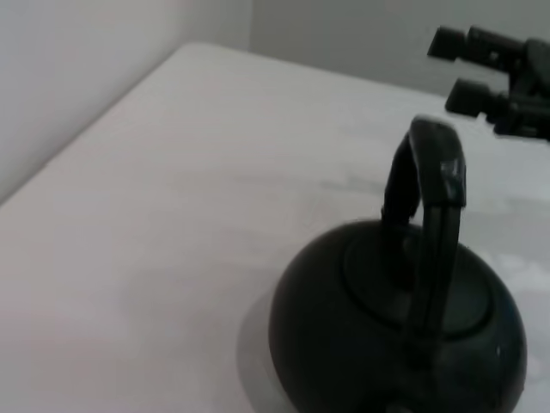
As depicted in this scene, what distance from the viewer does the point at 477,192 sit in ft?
1.60

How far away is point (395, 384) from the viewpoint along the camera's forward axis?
22.0cm

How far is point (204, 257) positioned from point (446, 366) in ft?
0.66

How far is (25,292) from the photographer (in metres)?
0.34

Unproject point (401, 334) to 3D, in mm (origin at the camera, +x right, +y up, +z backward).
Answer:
(57, -55, -229)

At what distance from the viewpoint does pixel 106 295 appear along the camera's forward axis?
34.3 cm

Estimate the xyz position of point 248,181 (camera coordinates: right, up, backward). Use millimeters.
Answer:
(-18, 24, -459)

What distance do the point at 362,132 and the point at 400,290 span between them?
1.079 feet

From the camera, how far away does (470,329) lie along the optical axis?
0.23m

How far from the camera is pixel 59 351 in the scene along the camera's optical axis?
30.7 centimetres

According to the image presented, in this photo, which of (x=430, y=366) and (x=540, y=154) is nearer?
(x=430, y=366)

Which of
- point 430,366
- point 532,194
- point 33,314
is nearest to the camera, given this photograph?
point 430,366

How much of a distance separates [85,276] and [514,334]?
260 millimetres

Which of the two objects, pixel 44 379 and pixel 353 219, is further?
pixel 353 219

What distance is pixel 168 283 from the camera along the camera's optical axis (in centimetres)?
35.6

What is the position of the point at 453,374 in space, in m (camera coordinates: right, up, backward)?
(0.076, -0.069, -0.219)

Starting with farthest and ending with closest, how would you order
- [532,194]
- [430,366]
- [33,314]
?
1. [532,194]
2. [33,314]
3. [430,366]

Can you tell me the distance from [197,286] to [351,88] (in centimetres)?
37.0

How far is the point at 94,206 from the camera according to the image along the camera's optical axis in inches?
16.12

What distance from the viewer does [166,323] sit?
1.085 ft

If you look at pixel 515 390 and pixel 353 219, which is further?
pixel 353 219

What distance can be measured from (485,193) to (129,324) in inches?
13.39

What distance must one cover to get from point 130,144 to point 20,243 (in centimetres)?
15.0
